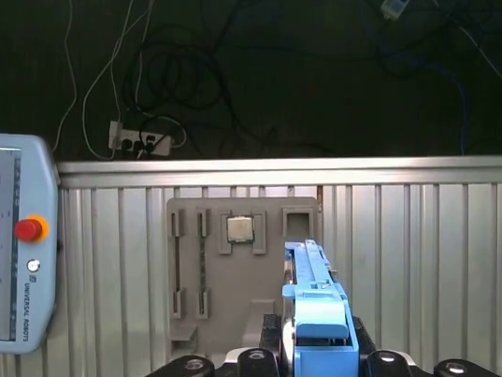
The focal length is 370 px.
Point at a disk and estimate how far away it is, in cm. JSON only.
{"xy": [321, 337], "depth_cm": 12.0}
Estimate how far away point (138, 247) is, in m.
0.521
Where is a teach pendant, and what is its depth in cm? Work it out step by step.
Pixel: (7, 244)
Endpoints: (18, 135), (18, 354)
Apparent span = 354 - 135 = 219 px
True span ≈ 29.4 cm
Depth = focal length × true span / apparent span = 370 × 29.4 / 219 = 49.7 cm
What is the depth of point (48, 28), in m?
1.345
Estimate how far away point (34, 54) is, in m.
1.350
